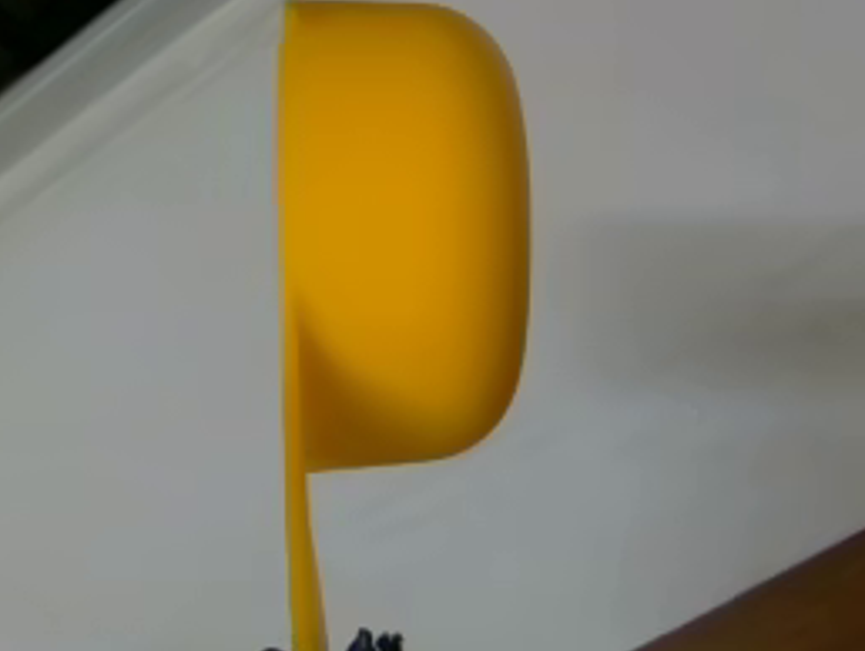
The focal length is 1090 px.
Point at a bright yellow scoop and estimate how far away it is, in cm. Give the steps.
Pixel: (397, 105)
Opposite edges: (286, 364), (521, 364)
Size in pixels = 521 - 286 = 235 px
Real size: about 2.5 cm
Distance = focal length * real size / size in pixels = 1090 * 2.5 / 235 = 11.6 cm
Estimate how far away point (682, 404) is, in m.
0.465
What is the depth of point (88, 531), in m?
0.475
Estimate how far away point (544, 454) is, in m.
0.472
